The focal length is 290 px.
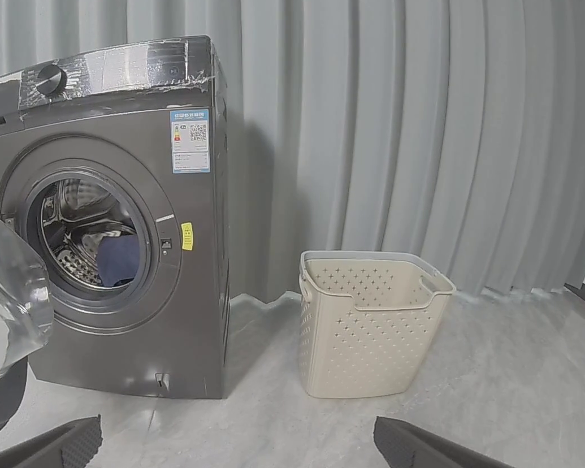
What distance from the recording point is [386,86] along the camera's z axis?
1.033 metres

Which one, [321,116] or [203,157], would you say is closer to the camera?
[203,157]

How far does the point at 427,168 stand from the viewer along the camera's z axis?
1162 mm

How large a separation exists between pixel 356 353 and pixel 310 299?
18.3 cm

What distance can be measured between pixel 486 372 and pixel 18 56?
6.757ft

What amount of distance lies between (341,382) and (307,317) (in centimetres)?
20.5

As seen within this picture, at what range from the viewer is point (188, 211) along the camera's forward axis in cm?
52.6

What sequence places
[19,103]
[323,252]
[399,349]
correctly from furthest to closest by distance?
[323,252] → [399,349] → [19,103]

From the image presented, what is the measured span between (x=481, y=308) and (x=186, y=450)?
55.74 inches

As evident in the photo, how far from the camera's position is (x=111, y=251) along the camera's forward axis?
0.658 m

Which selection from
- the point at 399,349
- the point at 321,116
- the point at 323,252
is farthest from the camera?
the point at 321,116

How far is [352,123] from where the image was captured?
1.079 metres

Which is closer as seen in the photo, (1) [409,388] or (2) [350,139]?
(1) [409,388]

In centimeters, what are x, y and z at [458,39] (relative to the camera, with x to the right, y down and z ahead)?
(67.3, -76.5, 101.0)

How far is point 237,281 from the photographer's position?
1.186m

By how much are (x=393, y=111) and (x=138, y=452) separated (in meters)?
1.321

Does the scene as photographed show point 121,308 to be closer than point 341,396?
Yes

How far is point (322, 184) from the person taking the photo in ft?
3.739

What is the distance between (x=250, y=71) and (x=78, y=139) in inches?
26.98

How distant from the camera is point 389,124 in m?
1.077

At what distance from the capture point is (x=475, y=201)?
1235 mm

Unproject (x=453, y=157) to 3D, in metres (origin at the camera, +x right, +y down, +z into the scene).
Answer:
(0.669, -0.320, 1.172)

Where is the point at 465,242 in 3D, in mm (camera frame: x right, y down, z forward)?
(803, 23, 1307)
